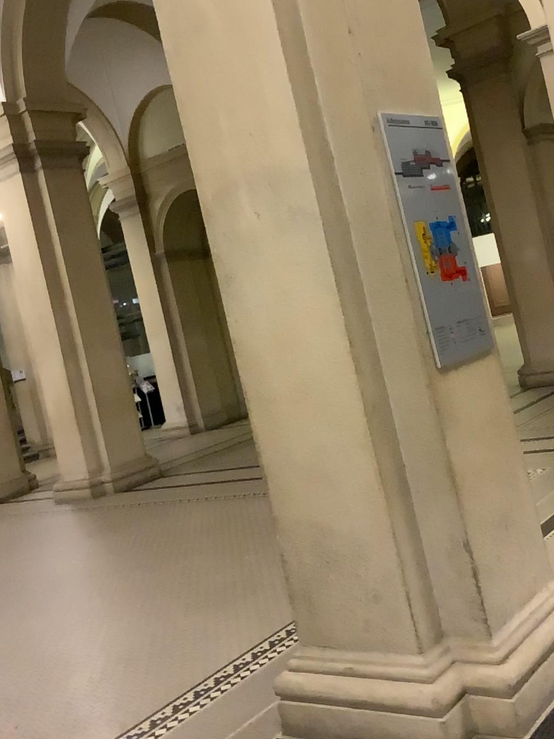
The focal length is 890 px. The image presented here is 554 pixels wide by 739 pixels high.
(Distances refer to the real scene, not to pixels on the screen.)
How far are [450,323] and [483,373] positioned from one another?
218 mm

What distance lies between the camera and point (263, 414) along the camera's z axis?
3251mm

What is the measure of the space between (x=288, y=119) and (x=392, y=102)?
406 millimetres

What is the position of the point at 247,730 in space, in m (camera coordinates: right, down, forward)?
(-0.11, 1.34, 3.43)

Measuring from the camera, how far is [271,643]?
4181mm

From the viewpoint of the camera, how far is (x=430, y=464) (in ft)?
9.81

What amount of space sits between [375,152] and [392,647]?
66.4 inches

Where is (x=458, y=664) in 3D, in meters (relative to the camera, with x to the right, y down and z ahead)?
(0.60, 0.97, 3.00)

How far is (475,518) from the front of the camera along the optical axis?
3.01m

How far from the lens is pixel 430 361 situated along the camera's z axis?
3024 millimetres

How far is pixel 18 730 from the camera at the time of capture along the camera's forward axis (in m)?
3.91

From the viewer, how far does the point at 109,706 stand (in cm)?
395

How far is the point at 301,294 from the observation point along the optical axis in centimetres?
303

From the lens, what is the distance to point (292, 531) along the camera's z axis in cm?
326

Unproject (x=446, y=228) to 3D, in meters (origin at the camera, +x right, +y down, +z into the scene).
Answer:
(0.61, -0.51, 3.15)

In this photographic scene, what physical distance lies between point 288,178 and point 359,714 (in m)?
1.83

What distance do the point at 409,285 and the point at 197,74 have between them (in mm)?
1085
